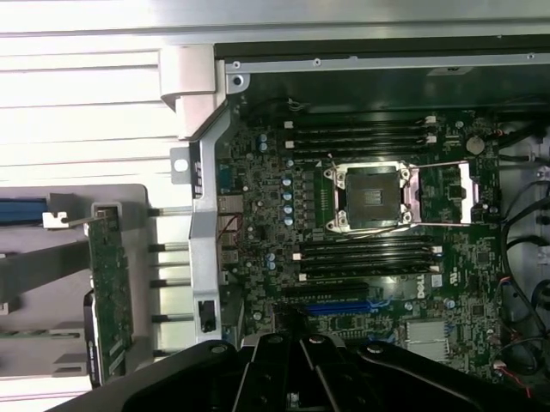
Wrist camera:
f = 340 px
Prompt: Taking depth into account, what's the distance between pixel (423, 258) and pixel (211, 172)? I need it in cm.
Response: 26

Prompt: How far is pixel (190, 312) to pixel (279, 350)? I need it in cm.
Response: 30

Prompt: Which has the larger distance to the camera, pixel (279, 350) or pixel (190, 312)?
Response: pixel (190, 312)

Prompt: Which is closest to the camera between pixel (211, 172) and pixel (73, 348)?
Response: pixel (211, 172)

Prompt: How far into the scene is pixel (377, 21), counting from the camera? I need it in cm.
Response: 37

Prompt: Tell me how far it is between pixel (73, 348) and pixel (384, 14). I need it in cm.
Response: 50

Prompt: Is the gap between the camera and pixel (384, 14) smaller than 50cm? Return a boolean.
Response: True

